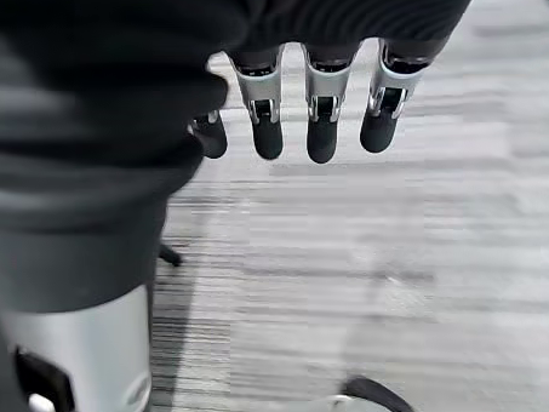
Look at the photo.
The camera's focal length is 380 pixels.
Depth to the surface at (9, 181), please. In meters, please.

0.058 m

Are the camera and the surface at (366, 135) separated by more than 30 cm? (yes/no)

no

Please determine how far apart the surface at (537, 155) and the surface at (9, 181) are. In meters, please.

0.826 m

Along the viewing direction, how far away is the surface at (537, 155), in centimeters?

69.6 cm

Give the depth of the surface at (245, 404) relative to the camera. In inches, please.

24.3 in

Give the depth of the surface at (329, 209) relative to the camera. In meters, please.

0.739 m

